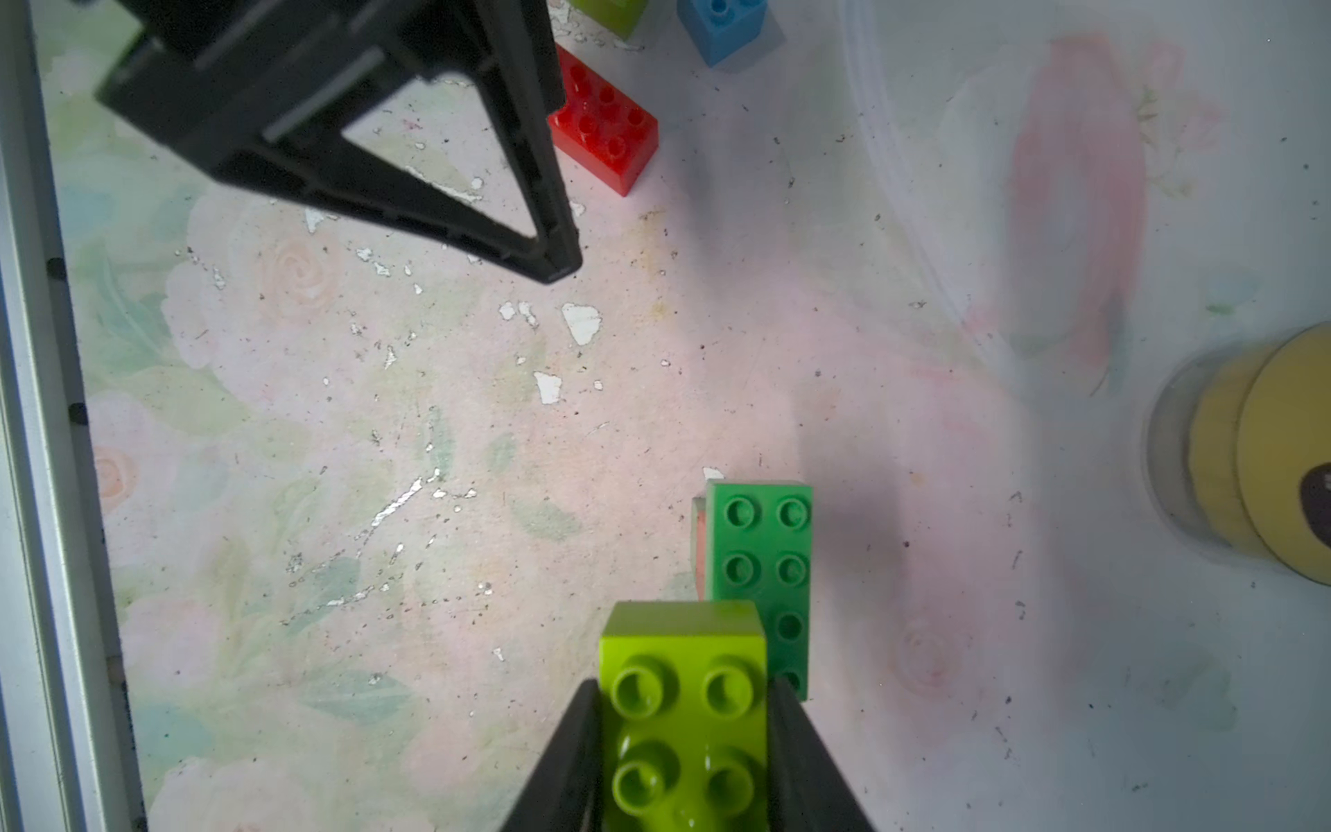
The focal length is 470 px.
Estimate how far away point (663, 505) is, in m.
0.242
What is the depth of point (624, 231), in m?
0.242
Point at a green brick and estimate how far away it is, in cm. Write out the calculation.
Location: (681, 651)
Endpoints: (602, 717), (766, 716)
Apparent span = √((766 − 602)² + (717 − 716)²) = 164 px
Actual span ≈ 2.9 cm
Depth = focal length × actual span ÷ apparent span = 470 × 2.9 ÷ 164 = 8.3 cm
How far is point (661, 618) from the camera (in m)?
0.090
